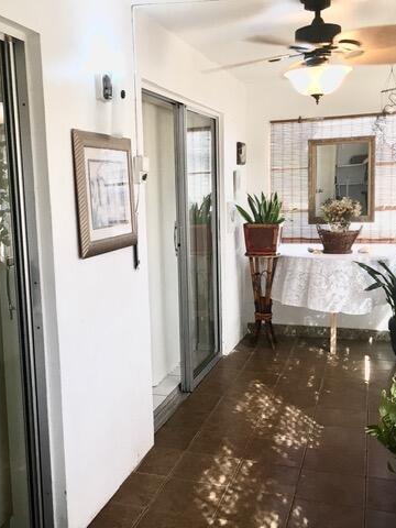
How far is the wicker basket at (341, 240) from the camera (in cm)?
500.4
